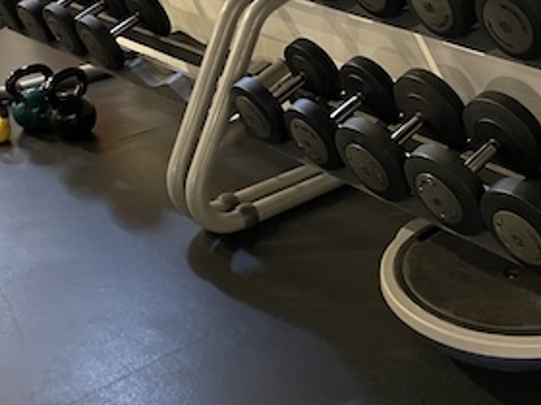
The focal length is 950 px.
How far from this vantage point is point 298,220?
267cm

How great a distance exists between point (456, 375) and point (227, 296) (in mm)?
629

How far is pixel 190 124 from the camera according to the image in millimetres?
2489

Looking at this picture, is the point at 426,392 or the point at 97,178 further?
the point at 97,178

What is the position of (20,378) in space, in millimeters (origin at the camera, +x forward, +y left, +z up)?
(2149, 525, -371)

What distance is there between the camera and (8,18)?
3.32 meters

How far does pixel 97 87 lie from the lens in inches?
147

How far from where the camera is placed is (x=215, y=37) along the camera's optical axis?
7.89 feet

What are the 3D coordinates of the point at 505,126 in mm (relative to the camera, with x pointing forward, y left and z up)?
(1837, -464, 150)

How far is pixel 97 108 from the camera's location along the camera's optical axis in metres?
3.54

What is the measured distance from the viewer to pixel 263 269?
2.46 m

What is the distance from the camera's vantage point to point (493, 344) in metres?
1.80

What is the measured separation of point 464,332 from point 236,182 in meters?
1.21

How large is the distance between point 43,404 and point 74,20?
133cm

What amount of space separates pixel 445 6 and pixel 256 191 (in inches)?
41.3

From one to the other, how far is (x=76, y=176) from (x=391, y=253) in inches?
50.0

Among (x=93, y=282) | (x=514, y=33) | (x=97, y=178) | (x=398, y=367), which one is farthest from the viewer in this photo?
(x=97, y=178)

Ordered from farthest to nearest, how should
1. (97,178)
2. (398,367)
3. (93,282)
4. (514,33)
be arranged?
(97,178), (93,282), (398,367), (514,33)

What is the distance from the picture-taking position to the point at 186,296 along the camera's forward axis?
93.7 inches

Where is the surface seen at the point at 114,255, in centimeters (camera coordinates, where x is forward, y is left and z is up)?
(259, 40, -13)

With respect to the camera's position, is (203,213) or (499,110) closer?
(499,110)

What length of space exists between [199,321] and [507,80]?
94 cm

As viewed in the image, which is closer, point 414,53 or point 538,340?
point 538,340
